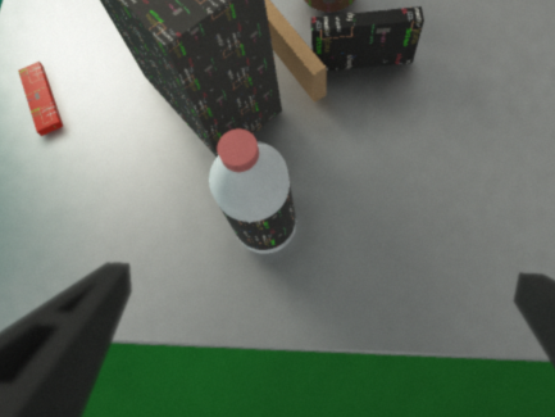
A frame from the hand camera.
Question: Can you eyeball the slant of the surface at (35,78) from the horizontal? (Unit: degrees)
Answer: 0

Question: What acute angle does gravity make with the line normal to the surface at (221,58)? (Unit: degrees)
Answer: 90

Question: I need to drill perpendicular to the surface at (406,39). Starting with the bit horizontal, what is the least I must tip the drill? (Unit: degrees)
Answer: 0

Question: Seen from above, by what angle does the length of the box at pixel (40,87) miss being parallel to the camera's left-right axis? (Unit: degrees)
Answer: 65

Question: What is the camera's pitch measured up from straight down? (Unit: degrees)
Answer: 19

